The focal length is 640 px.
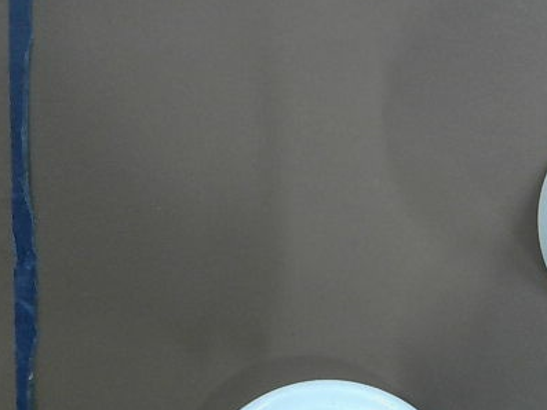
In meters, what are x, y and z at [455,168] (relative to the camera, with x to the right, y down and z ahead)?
(0.071, -0.014, 0.244)

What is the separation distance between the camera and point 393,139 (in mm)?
247

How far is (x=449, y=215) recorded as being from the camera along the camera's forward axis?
0.244 meters

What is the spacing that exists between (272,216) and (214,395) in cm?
7.4

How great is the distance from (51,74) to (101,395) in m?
0.129

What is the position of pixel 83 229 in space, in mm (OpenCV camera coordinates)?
(-75, 10, 263)

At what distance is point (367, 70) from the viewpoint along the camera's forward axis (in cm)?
24.9

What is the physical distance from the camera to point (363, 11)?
0.249 m

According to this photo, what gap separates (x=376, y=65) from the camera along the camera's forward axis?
248 mm

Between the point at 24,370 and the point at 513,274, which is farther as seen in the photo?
the point at 24,370

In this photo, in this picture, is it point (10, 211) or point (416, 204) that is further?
point (10, 211)

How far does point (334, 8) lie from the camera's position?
0.822 feet

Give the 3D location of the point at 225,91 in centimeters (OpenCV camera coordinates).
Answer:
(-1.9, -4.5, 25.6)

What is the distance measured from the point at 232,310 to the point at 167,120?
3.13 inches

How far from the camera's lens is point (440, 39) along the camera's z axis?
245 millimetres

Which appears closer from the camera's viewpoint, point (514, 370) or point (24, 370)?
point (514, 370)

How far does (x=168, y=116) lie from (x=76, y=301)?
8.2cm

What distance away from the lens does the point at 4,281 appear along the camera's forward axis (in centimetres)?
26.7

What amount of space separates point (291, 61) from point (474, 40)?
7.2 centimetres

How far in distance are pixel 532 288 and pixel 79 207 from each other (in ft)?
0.594

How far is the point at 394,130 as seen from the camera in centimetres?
24.7
